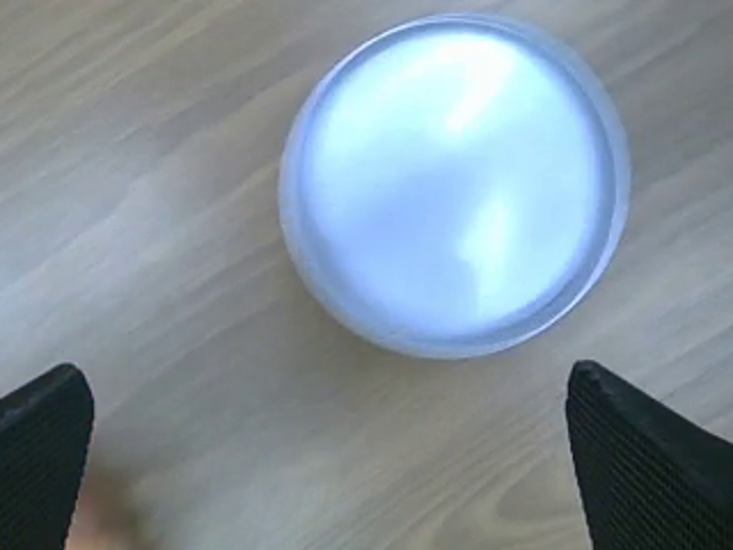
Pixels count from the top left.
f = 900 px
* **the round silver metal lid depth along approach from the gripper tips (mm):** 93
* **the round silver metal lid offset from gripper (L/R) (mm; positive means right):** 32
